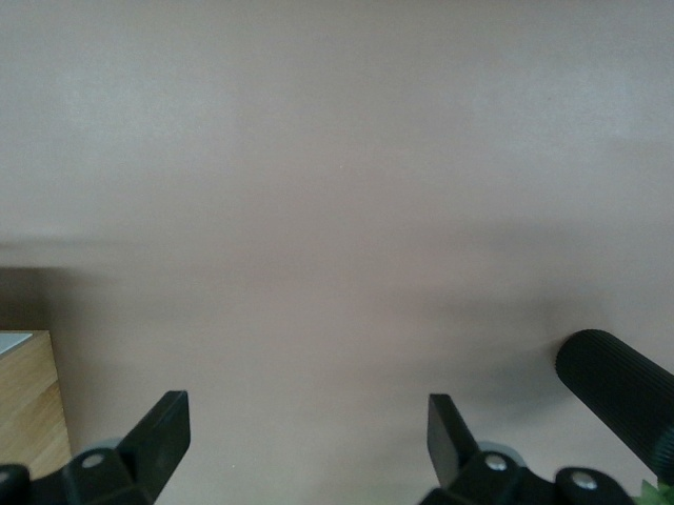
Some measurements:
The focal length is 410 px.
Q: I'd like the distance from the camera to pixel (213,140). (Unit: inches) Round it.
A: 19in
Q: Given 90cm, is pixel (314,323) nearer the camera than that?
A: yes
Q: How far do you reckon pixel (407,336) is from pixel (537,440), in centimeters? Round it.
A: 27cm
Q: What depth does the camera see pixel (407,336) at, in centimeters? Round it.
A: 56cm
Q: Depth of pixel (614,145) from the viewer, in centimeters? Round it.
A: 50cm
